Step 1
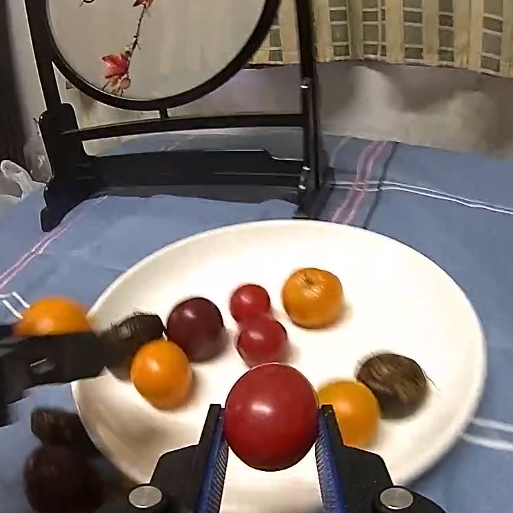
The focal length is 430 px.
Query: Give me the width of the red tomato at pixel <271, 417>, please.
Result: About 1.0 inches, judging by the image.
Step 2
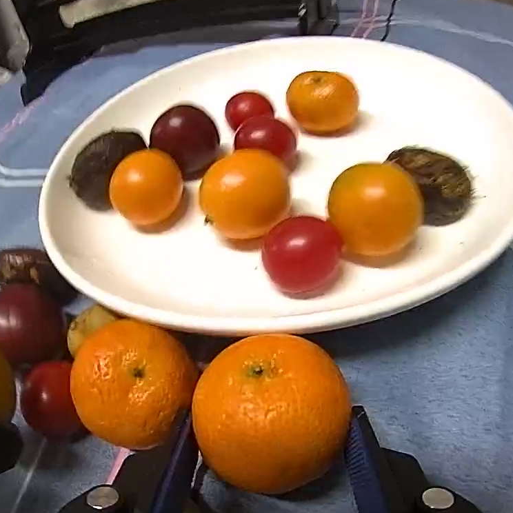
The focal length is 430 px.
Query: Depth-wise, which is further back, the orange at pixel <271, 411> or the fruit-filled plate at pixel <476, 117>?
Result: the fruit-filled plate
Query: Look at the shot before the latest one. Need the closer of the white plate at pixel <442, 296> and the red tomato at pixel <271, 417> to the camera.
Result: Pretty sure it's the red tomato.
